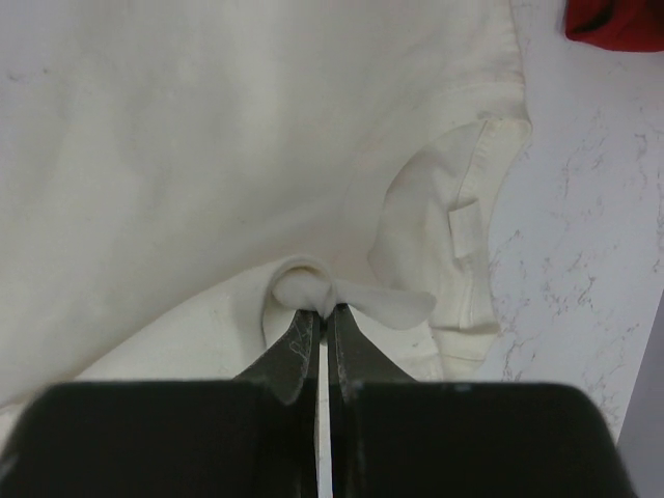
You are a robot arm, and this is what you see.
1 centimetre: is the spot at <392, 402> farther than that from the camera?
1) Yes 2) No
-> 1
